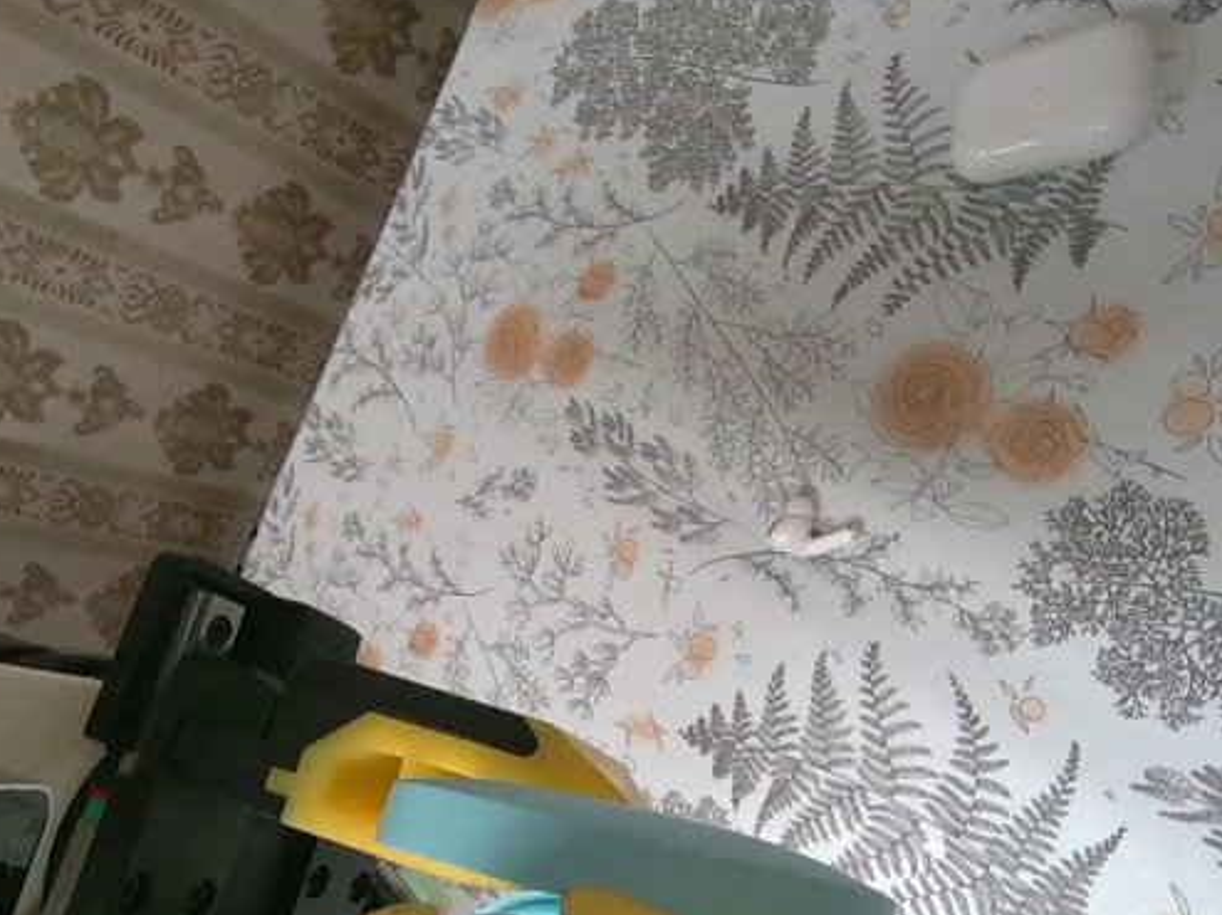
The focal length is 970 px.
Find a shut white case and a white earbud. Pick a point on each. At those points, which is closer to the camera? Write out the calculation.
Shut white case: pixel (1055, 100), depth ~ 31.6 cm
White earbud: pixel (805, 532), depth ~ 36.8 cm
Comparison: 31.6 < 36.8
Closer to the camera: shut white case
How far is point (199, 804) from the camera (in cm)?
15.7
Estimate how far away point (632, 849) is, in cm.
9.7
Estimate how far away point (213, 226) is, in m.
0.602
